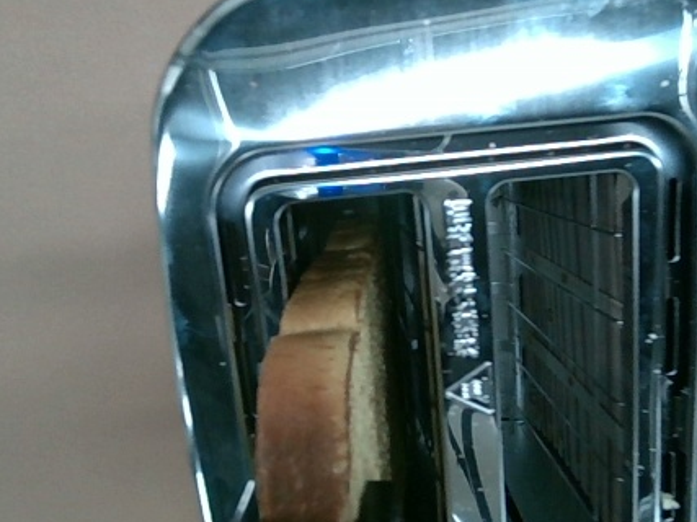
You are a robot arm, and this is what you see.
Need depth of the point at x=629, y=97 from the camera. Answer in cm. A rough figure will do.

15 cm from the camera.

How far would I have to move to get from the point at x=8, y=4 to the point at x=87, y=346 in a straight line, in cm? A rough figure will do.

It comes to 18 cm.

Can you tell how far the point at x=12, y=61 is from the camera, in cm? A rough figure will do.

The point at x=12, y=61 sits about 32 cm away.

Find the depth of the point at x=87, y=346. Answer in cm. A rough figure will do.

35 cm or so.

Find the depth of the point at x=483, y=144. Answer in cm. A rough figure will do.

The point at x=483, y=144 sits about 15 cm away.

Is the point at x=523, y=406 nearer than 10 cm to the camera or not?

no

